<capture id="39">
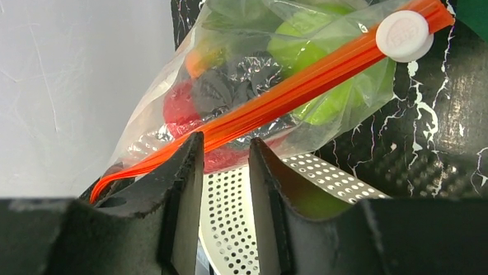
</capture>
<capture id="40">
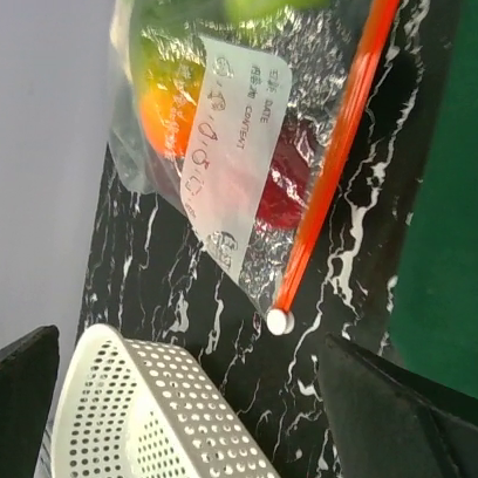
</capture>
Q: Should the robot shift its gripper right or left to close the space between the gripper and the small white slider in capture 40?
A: right
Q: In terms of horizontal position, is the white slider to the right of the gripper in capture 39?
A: yep
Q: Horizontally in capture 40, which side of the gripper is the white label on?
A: right
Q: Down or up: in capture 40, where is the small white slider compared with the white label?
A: down
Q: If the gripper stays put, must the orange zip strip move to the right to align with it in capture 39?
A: nope
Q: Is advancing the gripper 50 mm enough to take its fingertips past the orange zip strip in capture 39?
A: yep
